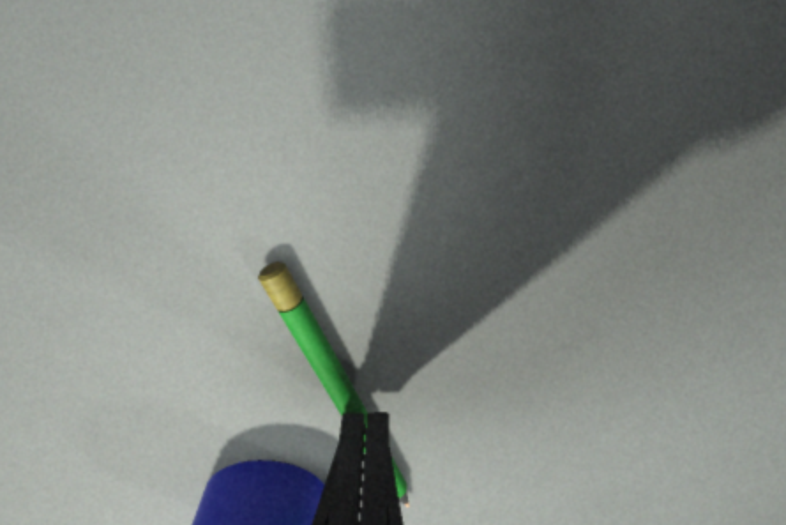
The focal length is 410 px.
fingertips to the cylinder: 5.5 centimetres
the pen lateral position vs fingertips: Left: 1.4 centimetres
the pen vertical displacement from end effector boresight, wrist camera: Up: 3.2 centimetres
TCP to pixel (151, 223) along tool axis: 0.7 centimetres
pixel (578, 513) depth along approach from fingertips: 1.4 centimetres
